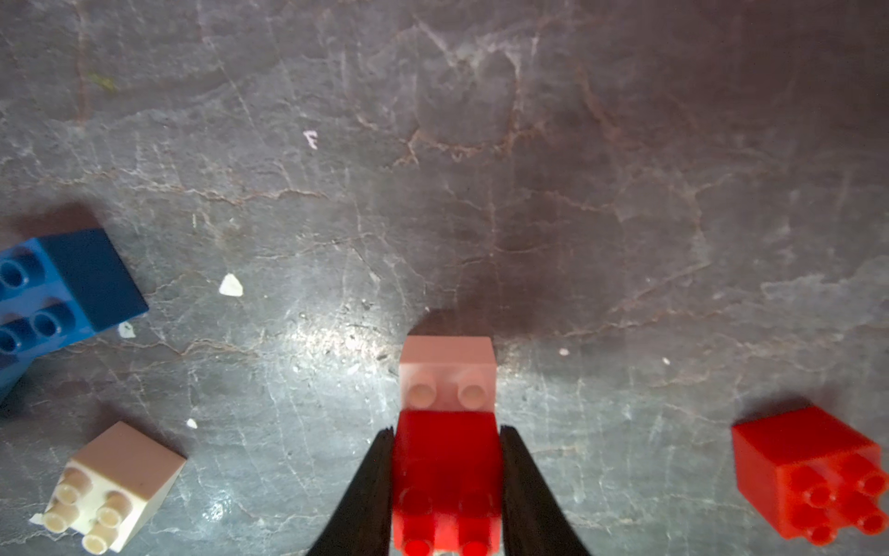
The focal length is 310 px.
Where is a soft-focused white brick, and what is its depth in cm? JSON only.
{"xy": [447, 371], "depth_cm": 10.1}
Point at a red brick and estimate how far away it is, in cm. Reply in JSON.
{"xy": [447, 481], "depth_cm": 8.5}
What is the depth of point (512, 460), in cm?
7.9
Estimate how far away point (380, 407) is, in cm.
12.7
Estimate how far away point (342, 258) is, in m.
0.112
